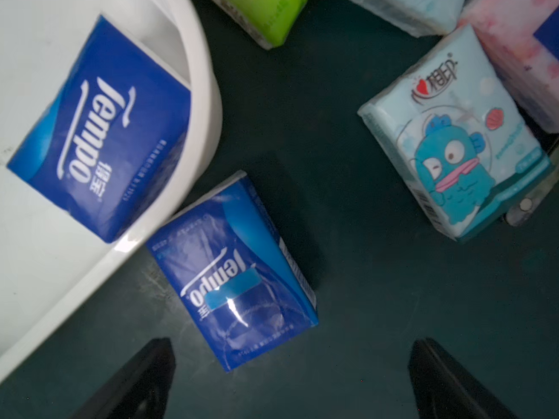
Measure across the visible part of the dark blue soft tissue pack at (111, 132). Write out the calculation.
Physical size ~ 6.4 cm
Opposite edges: (64, 209), (157, 59)
Size in pixels = sqrt((157 - 64)**2 + (209 - 59)**2) = 176 px
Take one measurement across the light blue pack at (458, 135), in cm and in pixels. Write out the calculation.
Physical size ~ 7.3 cm
Opposite edges: (413, 67), (507, 209)
Size in pixels = sqrt((507 - 413)**2 + (209 - 67)**2) = 170 px
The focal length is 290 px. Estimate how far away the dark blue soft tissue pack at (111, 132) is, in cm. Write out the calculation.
Distance from the camera = focal length * physical size / size in pixels = 290 * 6.4 / 176 = 10.5 cm
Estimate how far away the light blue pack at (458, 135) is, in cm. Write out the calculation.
Distance from the camera = focal length * physical size / size in pixels = 290 * 7.3 / 170 = 12.5 cm
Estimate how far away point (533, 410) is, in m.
0.17
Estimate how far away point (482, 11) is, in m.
0.12
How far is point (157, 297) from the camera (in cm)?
16.7
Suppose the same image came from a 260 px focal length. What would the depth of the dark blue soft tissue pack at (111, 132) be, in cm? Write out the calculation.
Distance from the camera = focal length * physical size / size in pixels = 260 * 6.4 / 176 = 9.5 cm
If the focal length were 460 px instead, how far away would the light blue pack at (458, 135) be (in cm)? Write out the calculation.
Distance from the camera = focal length * physical size / size in pixels = 460 * 7.3 / 170 = 19.8 cm
